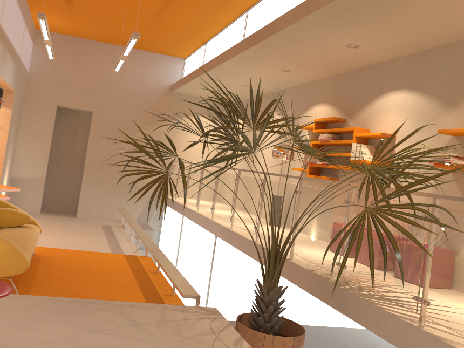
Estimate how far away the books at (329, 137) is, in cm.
725.0
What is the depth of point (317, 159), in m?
7.453
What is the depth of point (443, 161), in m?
4.880
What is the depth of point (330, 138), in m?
7.228
